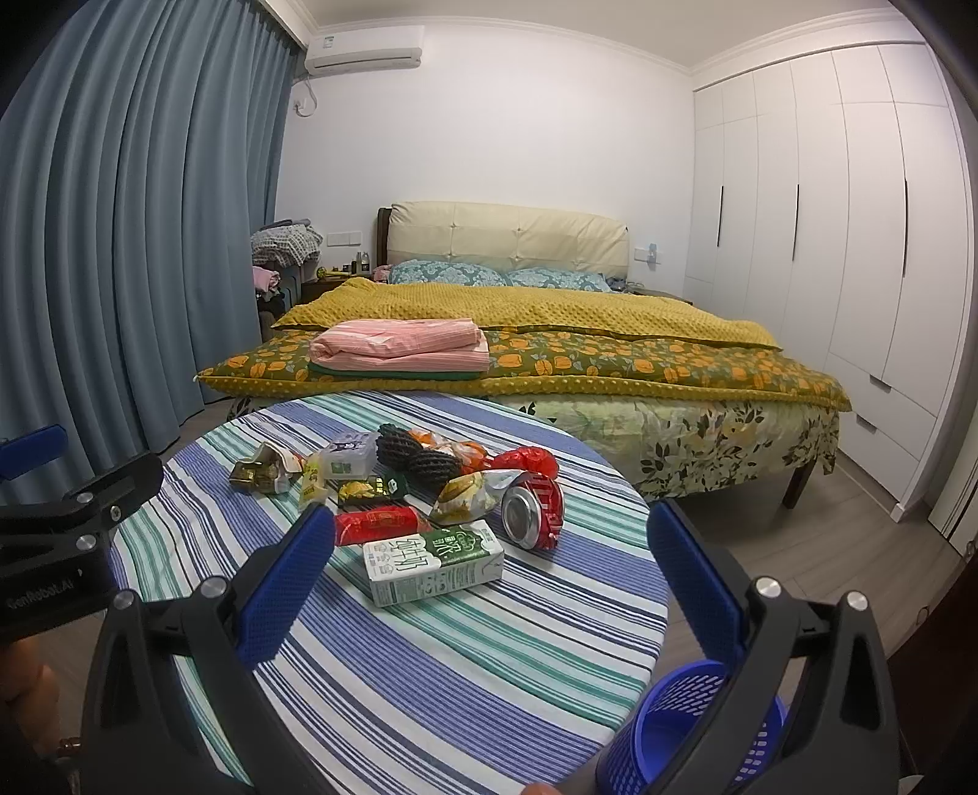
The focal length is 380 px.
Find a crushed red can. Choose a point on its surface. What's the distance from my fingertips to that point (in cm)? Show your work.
Where the fingertips would meet: at (490, 508), depth ≈ 12.9 cm
Crushed red can: at (531, 509), depth ≈ 35.2 cm
Ahead = object depth - fingertip depth = 35.2 - 12.9 = 22.3 cm
Right of the fingertips ≈ 4.1 cm
Down from the fingertips ≈ 6.4 cm
Distance = √(ahead² + right² + down²) = √(22.3² + 4.1² + 6.4²) = 23.6 cm
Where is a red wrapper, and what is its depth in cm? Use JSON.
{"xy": [382, 523], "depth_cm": 32.6}
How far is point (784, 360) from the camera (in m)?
1.06
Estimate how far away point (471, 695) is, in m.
0.21
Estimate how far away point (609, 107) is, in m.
2.05
